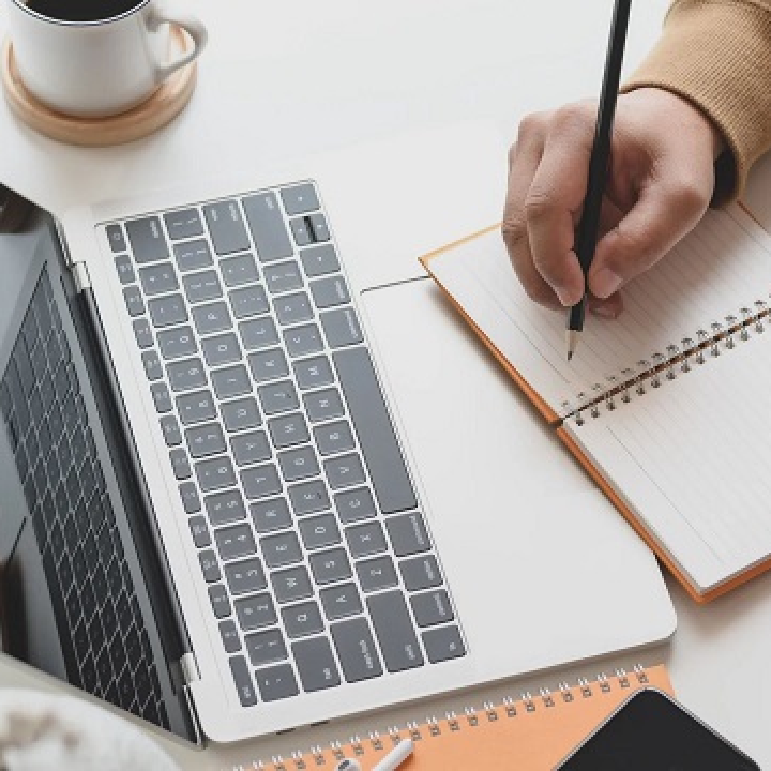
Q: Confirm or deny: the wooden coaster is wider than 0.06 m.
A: Yes.
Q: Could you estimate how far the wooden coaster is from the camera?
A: 1.36 m.
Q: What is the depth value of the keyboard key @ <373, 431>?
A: 1.29 m.
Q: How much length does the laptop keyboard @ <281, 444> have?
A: 0.25 m.
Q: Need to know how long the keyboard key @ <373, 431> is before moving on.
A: 0.09 m.
